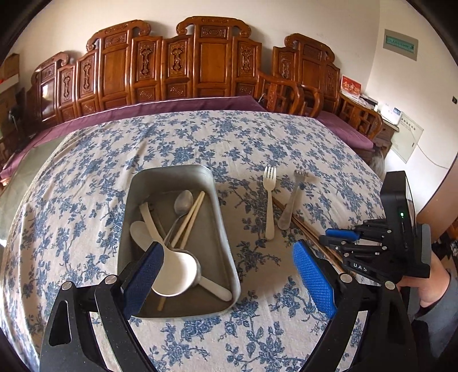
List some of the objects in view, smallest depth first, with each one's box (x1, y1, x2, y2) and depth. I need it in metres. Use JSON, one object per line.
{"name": "white ladle", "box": [130, 221, 200, 297], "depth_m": 0.167}
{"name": "white ladle", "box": [130, 221, 232, 302], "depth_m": 0.203}
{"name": "gray metal tray", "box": [118, 165, 241, 318], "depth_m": 0.239}
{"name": "light wooden chopstick", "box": [157, 191, 205, 311], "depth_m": 0.252}
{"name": "metal spoon", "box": [164, 190, 194, 247], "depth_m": 0.264}
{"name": "metal fork", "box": [277, 170, 305, 230], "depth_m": 0.266}
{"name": "metal fork", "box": [263, 166, 276, 240], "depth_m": 0.343}
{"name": "carved wooden armchair", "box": [254, 71, 323, 118], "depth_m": 0.859}
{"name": "purple seat cushion", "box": [317, 111, 374, 151], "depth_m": 0.869}
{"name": "carved wooden armchair", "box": [334, 93, 383, 141], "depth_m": 0.968}
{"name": "purple seat cushion", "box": [0, 96, 266, 179], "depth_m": 1.007}
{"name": "carved wooden armchair", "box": [272, 33, 340, 112], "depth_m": 1.021}

